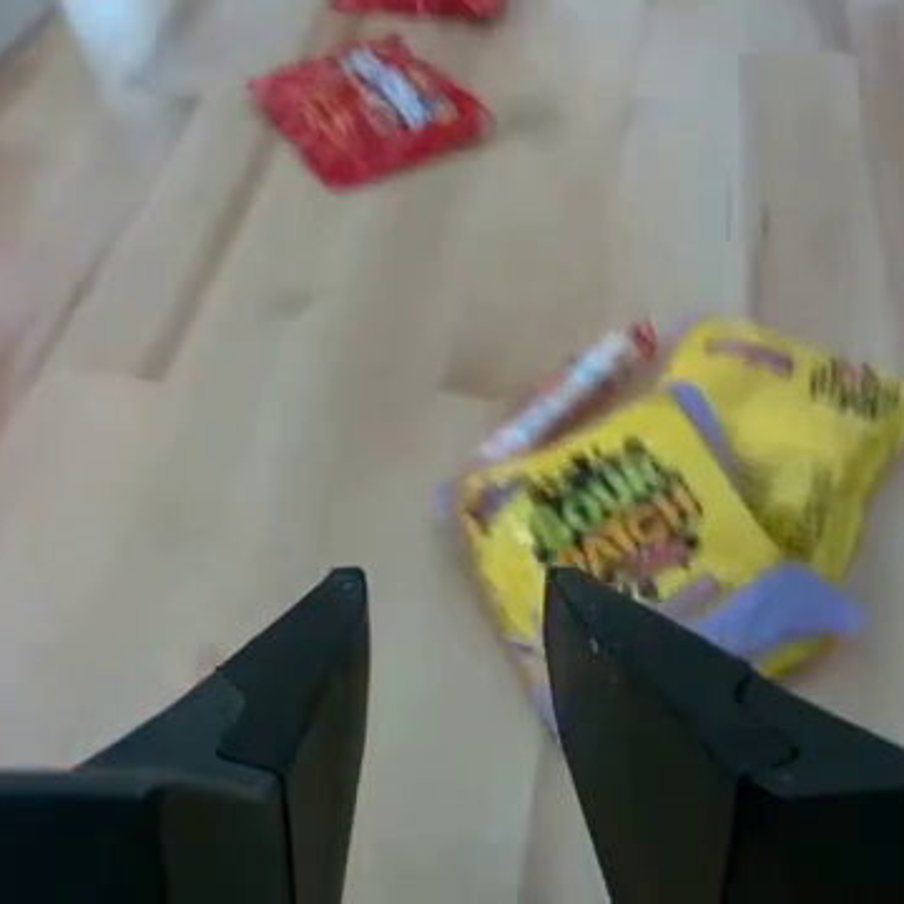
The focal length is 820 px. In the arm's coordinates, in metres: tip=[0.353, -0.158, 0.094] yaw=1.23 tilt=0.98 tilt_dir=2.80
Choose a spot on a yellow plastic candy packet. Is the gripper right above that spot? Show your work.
Yellow plastic candy packet: pixel (618, 505)
Going straight down, the gripper lands at: (432, 788)
Gap right in the picture ≈ 0.048 m
Gap up in the picture ≈ 0.060 m
Picture right, in the arm's axes = (cos(yaw), sin(yaw)) = (cos(1.23), sin(1.23)) = (0.334, 0.942)
Picture up, in the arm's axes = (-sin(yaw), cos(yaw)) = (-0.942, 0.334)
Move = gap right × picture right + gap up × picture up = 0.048 × (0.334, 0.942) + 0.060 × (-0.942, 0.334) = (-0.040, 0.065) m
New position = tip + move = (0.353, -0.158) + (-0.040, 0.065) = (0.313, -0.093) m
Distance to move = √((-0.040)² + 0.065²) = 0.076 m
Lined up (within 0.02 m)? 0.076 ≥ 0.02, so no
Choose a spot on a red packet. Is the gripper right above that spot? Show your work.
Red packet: pixel (367, 109)
Going straight down, the gripper lands at: (432, 788)
Gap right in the picture ≈ -0.017 m
Gap up in the picture ≈ 0.258 m
Picture right, in the arm's axes = (cos(yaw), sin(yaw)) = (cos(1.23), sin(1.23)) = (0.334, 0.942)
Picture up, in the arm's axes = (-sin(yaw), cos(yaw)) = (-0.942, 0.334)
Move = gap right × picture right + gap up × picture up = -0.017 × (0.334, 0.942) + 0.258 × (-0.942, 0.334) = (-0.249, 0.070) m
New position = tip + move = (0.353, -0.158) + (-0.249, 0.070) = (0.104, -0.088) m
Distance to move = √((-0.249)² + 0.070²) = 0.259 m
Lined up (within 0.02 m)? 0.259 ≥ 0.02, so no
